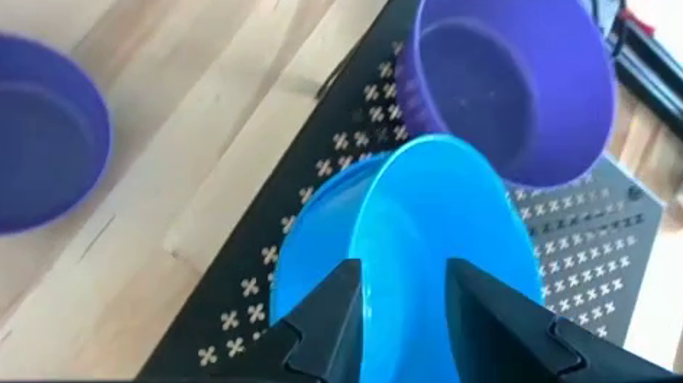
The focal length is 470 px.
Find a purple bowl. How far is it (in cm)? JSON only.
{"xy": [505, 64], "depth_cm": 27.6}
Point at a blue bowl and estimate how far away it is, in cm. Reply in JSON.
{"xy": [411, 211], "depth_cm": 19.9}
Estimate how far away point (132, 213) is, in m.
0.323
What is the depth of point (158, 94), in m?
0.342
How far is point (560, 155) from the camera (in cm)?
24.8
